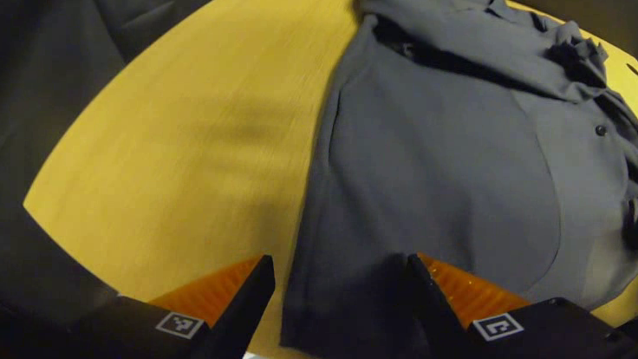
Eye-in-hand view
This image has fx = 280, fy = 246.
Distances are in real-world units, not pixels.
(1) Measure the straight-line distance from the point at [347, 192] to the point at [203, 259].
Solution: about 11.3 centimetres
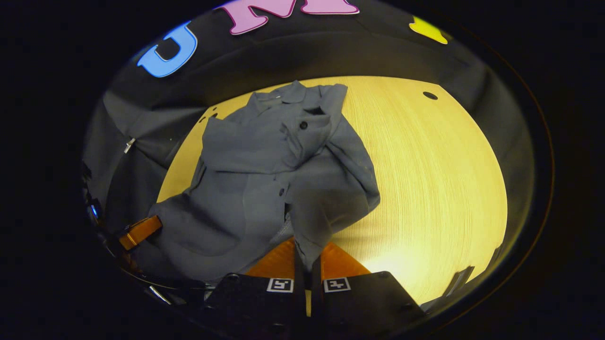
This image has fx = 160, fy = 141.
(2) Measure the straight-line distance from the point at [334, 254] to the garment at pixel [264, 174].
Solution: about 21.2 centimetres
